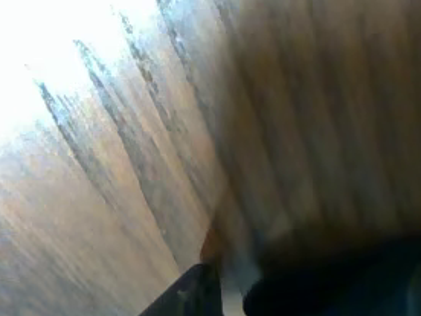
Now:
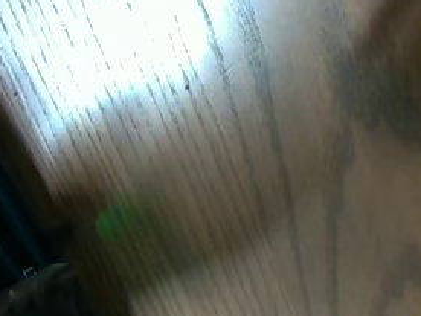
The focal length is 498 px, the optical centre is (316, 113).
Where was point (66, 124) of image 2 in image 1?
out of view
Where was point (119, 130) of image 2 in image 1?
out of view
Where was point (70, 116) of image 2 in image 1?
out of view
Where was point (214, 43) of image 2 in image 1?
out of view
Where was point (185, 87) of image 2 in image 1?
out of view
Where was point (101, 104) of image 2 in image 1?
out of view
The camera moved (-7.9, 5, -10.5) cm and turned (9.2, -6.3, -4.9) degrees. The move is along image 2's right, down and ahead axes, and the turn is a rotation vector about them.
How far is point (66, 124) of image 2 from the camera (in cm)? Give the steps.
Match in image 1: out of view, so can't triangulate
Depth by eye: about 22.0 cm
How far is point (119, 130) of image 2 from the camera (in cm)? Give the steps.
Match in image 1: out of view, so can't triangulate
Depth by eye: about 21.8 cm
